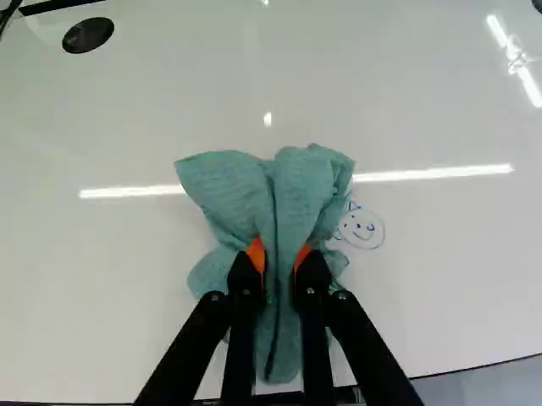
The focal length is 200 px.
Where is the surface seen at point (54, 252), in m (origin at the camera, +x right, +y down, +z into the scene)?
(-0.238, 0.044, 0.208)

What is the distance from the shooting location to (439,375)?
174 millimetres

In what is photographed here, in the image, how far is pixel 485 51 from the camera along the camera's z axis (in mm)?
290

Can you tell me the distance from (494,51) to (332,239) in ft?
1.292

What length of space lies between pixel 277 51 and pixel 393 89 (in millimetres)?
173

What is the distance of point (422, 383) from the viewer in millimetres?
173

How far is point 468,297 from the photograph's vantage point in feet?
0.633

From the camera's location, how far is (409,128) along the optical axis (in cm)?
25.1

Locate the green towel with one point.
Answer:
(296,186)

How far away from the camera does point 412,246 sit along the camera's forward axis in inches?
8.20

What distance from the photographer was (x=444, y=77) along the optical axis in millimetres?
275

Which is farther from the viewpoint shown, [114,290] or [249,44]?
[249,44]

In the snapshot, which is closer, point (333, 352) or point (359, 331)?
point (359, 331)

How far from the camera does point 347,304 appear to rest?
4.65 inches

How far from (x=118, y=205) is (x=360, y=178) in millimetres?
275

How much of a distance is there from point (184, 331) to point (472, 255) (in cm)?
26.9

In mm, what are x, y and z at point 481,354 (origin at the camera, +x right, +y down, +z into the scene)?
(186, 133, 178)

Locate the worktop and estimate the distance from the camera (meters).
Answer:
(127, 280), 0.200 meters
